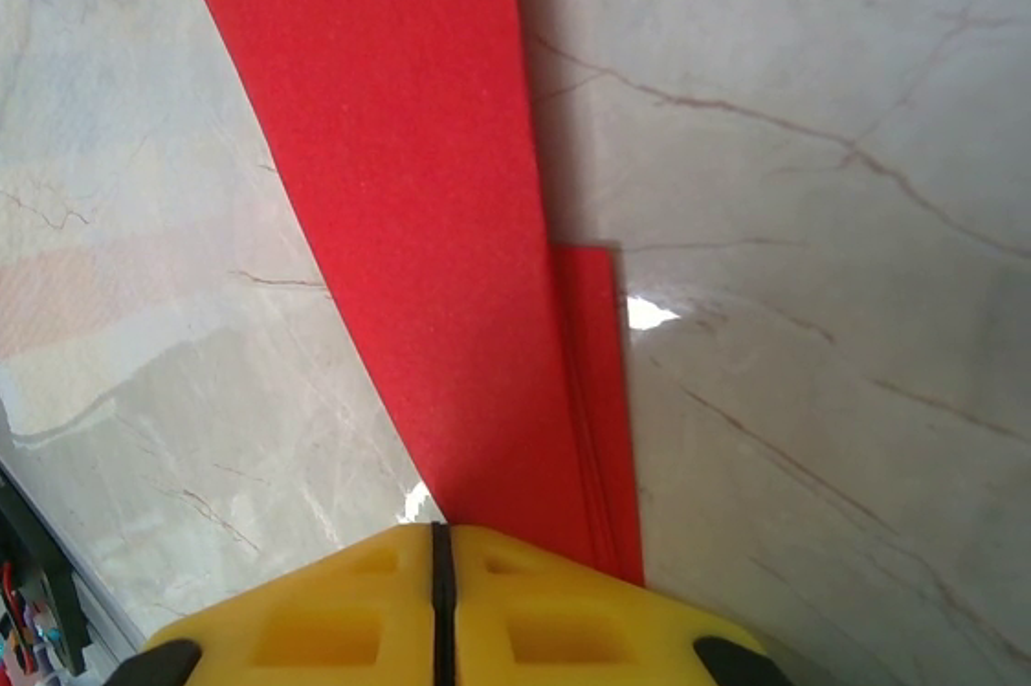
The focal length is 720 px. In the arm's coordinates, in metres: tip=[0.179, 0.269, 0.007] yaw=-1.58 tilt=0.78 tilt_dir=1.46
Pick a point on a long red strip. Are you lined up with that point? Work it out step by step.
Long red strip: pixel (408, 123)
Where the gripper would land if it went straight down: (462, 550)
Gap right in the picture ≈ -0.005 m
Gap up in the picture ≈ 0.055 m
Picture right, in the arm's axes = (cos(yaw), sin(yaw)) = (cos(-1.58), sin(-1.58)) = (-0.009, -1.000)
Picture up, in the arm's axes = (-sin(yaw), cos(yaw)) = (1.000, -0.009)
Move = gap right * picture right + gap up * picture up = -0.005 * (-0.009, -1.000) + 0.055 * (1.000, -0.009) = (0.055, 0.005) m
New position = tip + move = (0.179, 0.269) + (0.055, 0.005) = (0.234, 0.274) m
Length of the move = sqrt(0.055^2 + 0.005^2) = 0.055 m
Lined up (within 0.02 m)? 0.055 >= 0.02, so no
